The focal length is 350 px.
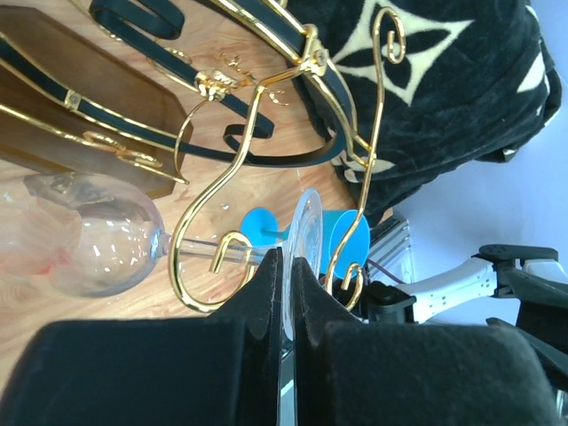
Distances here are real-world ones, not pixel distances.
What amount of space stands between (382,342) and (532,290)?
0.421 meters

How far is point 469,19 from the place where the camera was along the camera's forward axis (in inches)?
15.66

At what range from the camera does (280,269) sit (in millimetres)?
118

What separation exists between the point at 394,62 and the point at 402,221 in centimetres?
53.3

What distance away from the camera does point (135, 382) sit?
30 millimetres

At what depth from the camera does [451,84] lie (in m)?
0.440

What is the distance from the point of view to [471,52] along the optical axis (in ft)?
1.370

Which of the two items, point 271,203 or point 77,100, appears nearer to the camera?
point 77,100

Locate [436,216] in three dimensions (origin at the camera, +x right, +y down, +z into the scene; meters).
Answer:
(0.354, 0.000, 0.834)

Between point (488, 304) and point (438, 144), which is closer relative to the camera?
point (438, 144)

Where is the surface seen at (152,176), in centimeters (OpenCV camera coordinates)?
(-15.6, -4.5, 39.2)

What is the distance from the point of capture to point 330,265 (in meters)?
0.354

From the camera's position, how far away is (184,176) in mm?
435

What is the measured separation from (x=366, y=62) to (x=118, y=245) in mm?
387

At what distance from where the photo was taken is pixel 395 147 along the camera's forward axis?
513 millimetres

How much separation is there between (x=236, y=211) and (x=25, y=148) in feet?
0.836

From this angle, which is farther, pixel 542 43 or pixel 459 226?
pixel 459 226
